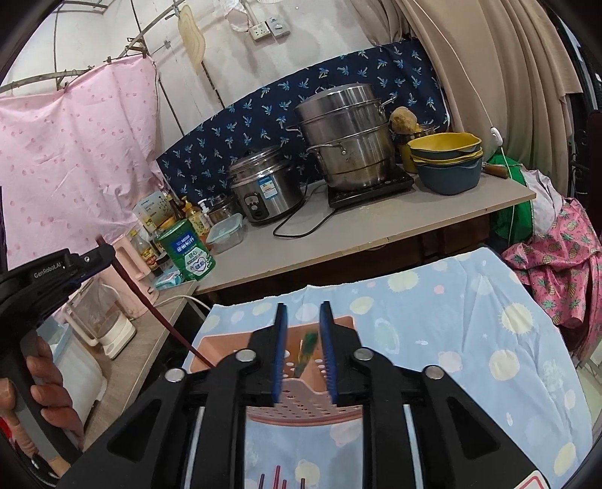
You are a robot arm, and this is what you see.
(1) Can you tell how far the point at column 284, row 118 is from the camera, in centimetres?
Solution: 88.6 cm
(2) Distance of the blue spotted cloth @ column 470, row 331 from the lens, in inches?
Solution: 10.4 in
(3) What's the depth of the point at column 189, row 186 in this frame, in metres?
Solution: 1.118 m
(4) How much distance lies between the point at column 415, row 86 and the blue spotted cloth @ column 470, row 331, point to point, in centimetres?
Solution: 90.7 cm
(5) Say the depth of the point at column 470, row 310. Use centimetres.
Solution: 29.3 cm
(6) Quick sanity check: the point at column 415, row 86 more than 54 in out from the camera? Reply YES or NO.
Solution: NO
